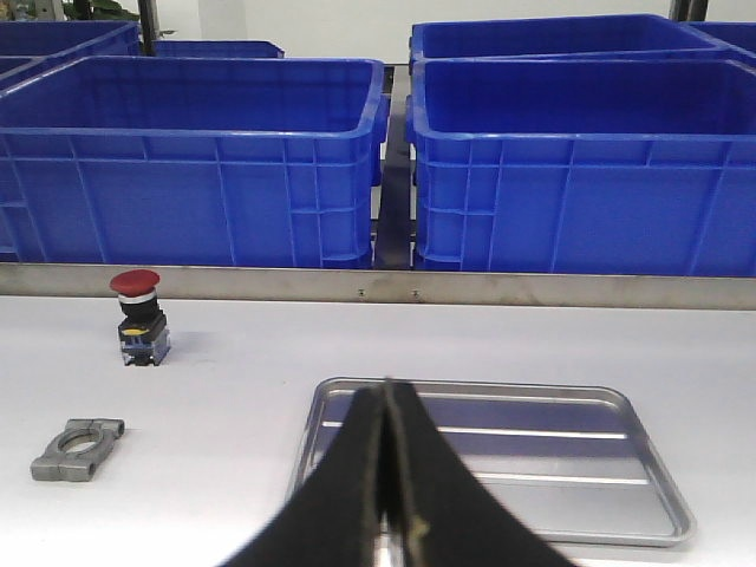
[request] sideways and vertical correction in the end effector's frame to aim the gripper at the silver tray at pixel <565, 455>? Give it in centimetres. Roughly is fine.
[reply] You'd move 12cm right and 18cm down.
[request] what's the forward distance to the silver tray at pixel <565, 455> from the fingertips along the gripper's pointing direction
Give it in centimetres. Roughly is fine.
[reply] About 21cm, forward only.
